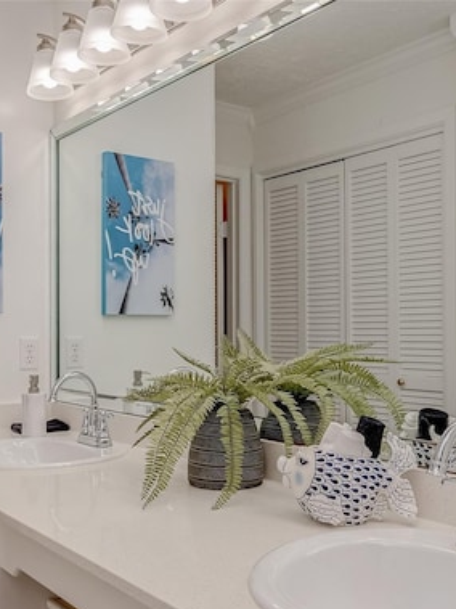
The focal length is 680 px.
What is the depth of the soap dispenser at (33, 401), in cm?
204.9
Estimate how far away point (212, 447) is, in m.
1.396
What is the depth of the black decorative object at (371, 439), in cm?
120.0
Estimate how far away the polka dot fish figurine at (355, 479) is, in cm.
113.3
